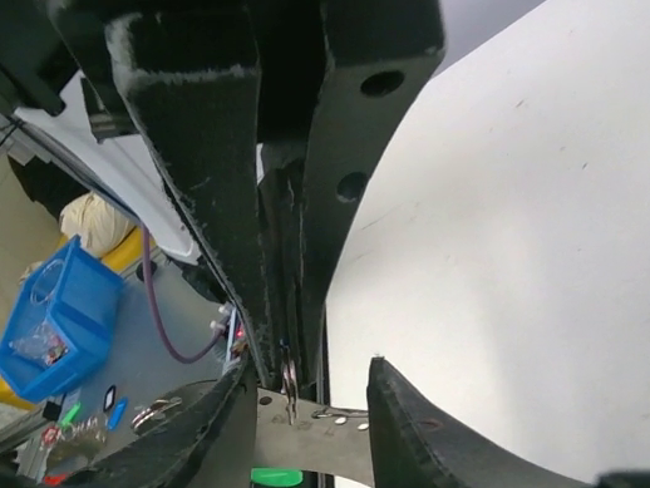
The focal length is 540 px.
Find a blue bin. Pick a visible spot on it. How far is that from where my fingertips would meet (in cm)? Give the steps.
Where the fingertips would meet: pixel (312, 370), depth ≈ 14.9 cm
Blue bin: pixel (70, 291), depth ≈ 85.5 cm
Ahead = object depth - fingertip depth = 85.5 - 14.9 = 70.6 cm
Right of the fingertips ≈ -38.9 cm
Down from the fingertips ≈ -4.0 cm
Distance = sqrt(ahead^2 + right^2 + down^2) = sqrt(70.6^2 + (-38.9)^2 + (-4.0)^2) = 80.7 cm
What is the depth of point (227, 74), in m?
0.082
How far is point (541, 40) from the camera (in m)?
0.584
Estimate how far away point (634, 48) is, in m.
0.489
